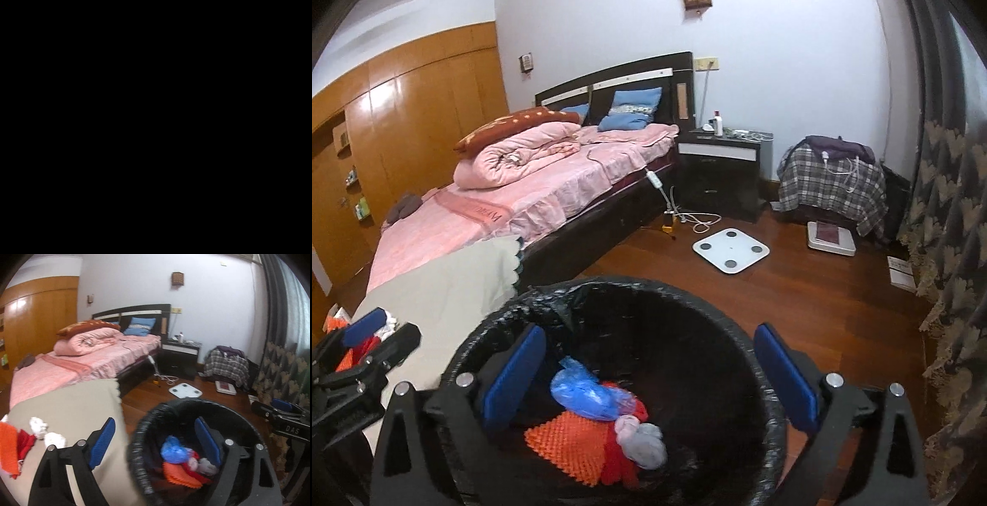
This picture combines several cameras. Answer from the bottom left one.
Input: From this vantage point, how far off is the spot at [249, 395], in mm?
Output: 1223 mm
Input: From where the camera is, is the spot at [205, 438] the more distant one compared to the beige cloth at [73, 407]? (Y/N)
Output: N
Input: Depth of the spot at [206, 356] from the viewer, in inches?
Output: 57.1 in
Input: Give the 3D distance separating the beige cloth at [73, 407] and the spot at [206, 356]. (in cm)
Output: 155.2 cm
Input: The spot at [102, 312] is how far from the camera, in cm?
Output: 202.3 cm
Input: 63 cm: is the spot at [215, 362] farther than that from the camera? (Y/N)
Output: Y
